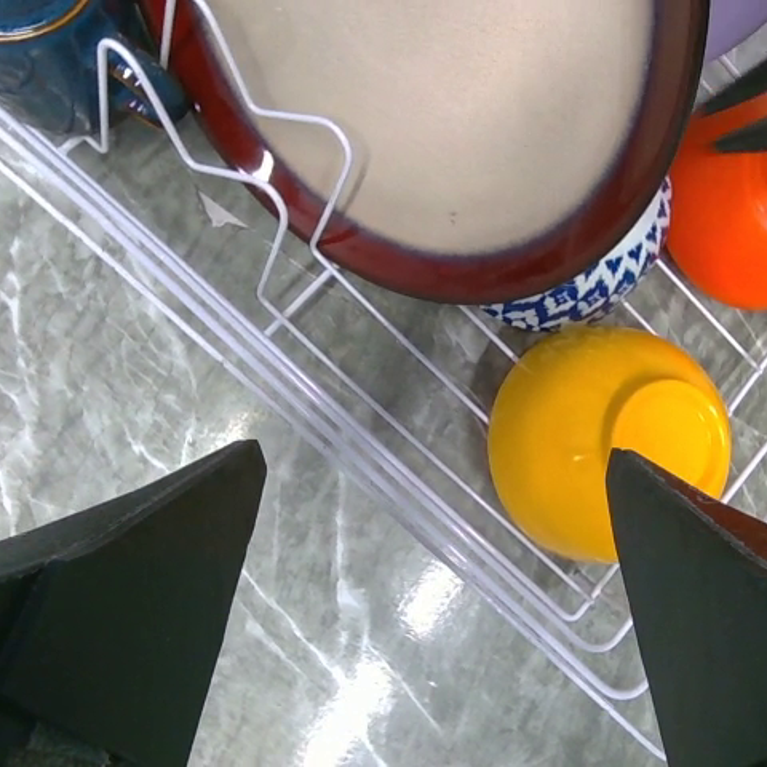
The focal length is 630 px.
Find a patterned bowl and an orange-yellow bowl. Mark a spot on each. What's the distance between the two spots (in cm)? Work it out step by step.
Patterned bowl: pixel (579, 302), depth ≈ 26.2 cm
Orange-yellow bowl: pixel (596, 390), depth ≈ 24.4 cm
Offset in the image plane ≈ 3.7 cm
Depth offset = 26.2 - 24.4 = 1.8 cm
Total distance = √(offset in the image plane² + depth offset²) = √(3.7² + 1.8²) = 4.1 cm
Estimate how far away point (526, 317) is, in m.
0.27
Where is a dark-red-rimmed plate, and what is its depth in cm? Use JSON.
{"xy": [515, 127], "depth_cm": 20.1}
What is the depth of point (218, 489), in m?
0.12
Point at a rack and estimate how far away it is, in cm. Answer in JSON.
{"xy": [416, 446], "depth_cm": 30.4}
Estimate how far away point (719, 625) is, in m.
0.09
